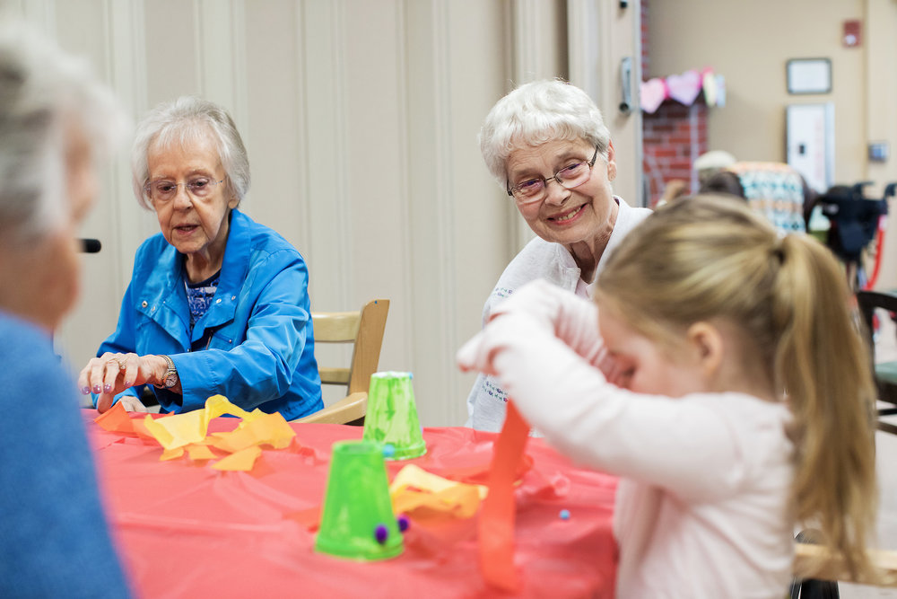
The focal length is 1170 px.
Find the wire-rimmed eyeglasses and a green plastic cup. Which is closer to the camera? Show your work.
Wire-rimmed eyeglasses: pixel (561, 177), depth ~ 165.6 cm
Green plastic cup: pixel (358, 506), depth ~ 101.0 cm
Compare the depths: 101.0 < 165.6
Closer: green plastic cup
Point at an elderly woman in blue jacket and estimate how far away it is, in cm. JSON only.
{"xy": [207, 283], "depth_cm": 177.5}
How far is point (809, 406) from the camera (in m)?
0.994
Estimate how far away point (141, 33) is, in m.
2.292
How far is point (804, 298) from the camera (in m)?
0.989
